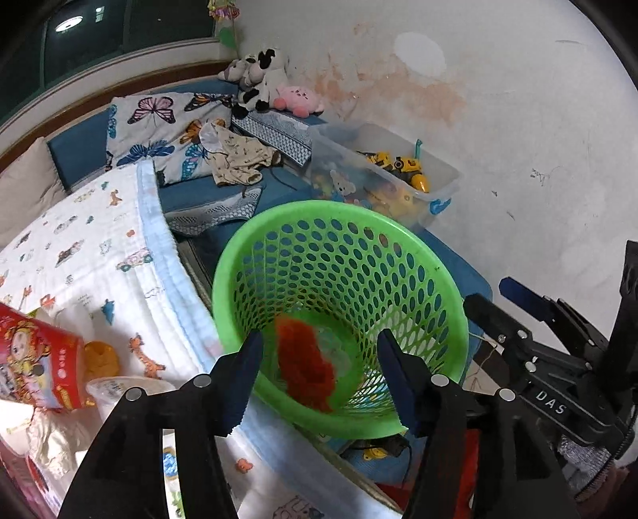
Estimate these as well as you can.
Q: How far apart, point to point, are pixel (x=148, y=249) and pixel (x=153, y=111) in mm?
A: 904mm
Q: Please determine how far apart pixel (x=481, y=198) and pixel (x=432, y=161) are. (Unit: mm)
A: 203mm
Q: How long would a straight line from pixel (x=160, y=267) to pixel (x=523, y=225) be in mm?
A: 877mm
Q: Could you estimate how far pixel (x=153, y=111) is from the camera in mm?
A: 671mm
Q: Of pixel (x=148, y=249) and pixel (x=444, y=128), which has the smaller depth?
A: Pixel (x=148, y=249)
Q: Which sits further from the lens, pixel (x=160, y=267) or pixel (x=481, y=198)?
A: Pixel (x=481, y=198)
